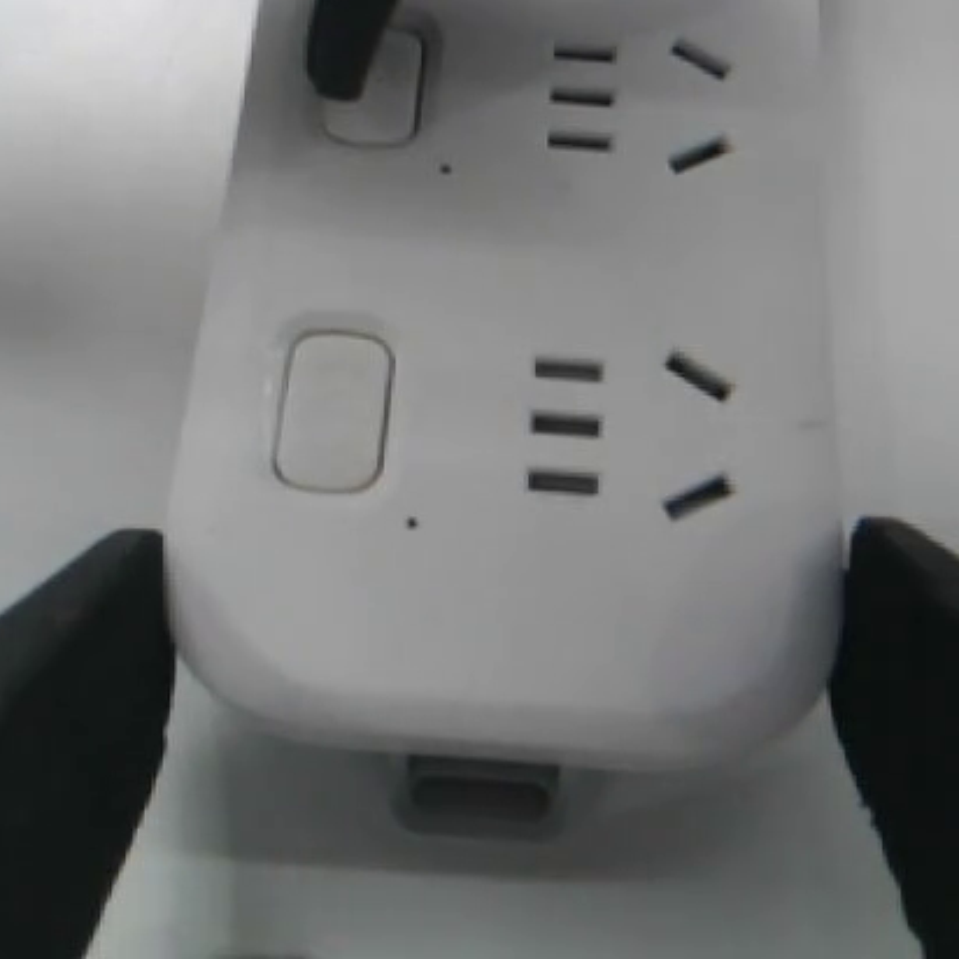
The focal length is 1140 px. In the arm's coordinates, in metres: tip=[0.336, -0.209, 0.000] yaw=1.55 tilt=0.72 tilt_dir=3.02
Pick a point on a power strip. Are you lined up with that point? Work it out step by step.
Power strip: pixel (522, 608)
Going straight down, the gripper lands at: (509, 654)
Offset right in the image: about 0.000 m
Offset up in the image: about 0.002 m
Image right, in the arm's axes = (cos(yaw), sin(yaw)) = (cos(1.55), sin(1.55)) = (0.021, 1.000)
Image up, in the arm's axes = (-sin(yaw), cos(yaw)) = (-1.000, 0.021)
Move = offset right * image right + offset up * image up = 0.000 * (0.021, 1.000) + 0.002 * (-1.000, 0.021) = (-0.002, 0.000) m
Target = tip + move = (0.336, -0.209) + (-0.002, 0.000) = (0.334, -0.209) m
Length of the move = sqrt((-0.002)^2 + 0.000^2) = 0.002 m
Lined up (within 0.02 m)? 0.002 < 0.02, so yes
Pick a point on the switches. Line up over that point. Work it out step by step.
Switches: pixel (380, 103)
Going straight down, the gripper lands at: (509, 654)
Offset right in the image: about -0.015 m
Offset up in the image: about 0.055 m
Image right, in the arm's axes = (cos(yaw), sin(yaw)) = (cos(1.55), sin(1.55)) = (0.021, 1.000)
Image up, in the arm's axes = (-sin(yaw), cos(yaw)) = (-1.000, 0.021)
Move = offset right * image right + offset up * image up = -0.015 * (0.021, 1.000) + 0.055 * (-1.000, 0.021) = (-0.055, -0.014) m
Target = tip + move = (0.336, -0.209) + (-0.055, -0.014) = (0.281, -0.223) m
Length of the move = sqrt((-0.055)^2 + (-0.014)^2) = 0.057 m
Lined up already (within 0.02 m)? 0.057 >= 0.02, so no
